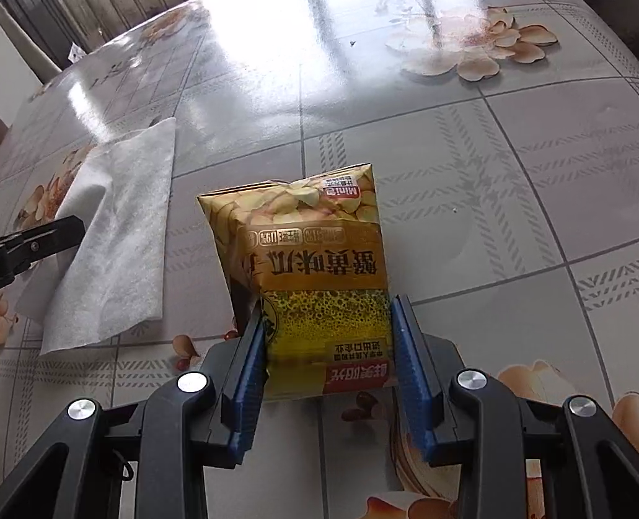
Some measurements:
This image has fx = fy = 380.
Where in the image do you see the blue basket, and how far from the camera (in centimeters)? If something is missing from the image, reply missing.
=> missing
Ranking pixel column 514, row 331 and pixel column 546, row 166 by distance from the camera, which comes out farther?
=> Pixel column 546, row 166
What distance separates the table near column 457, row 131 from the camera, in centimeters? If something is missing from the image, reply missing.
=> 17 cm
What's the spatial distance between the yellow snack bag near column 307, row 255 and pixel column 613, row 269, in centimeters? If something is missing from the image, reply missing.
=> 11 cm
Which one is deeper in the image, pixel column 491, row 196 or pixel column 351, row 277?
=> Pixel column 491, row 196
